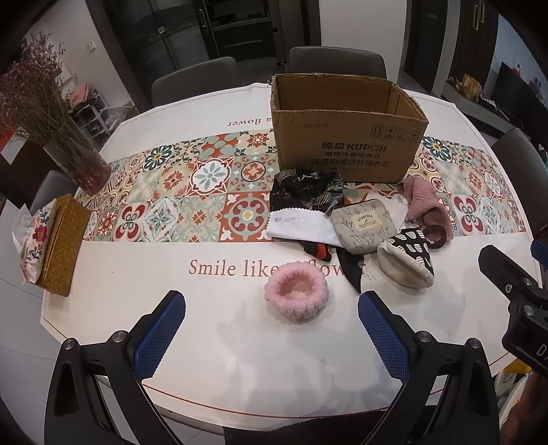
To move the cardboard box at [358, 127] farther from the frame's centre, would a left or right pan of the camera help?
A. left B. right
A.
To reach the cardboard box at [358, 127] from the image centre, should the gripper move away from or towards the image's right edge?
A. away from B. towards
B.
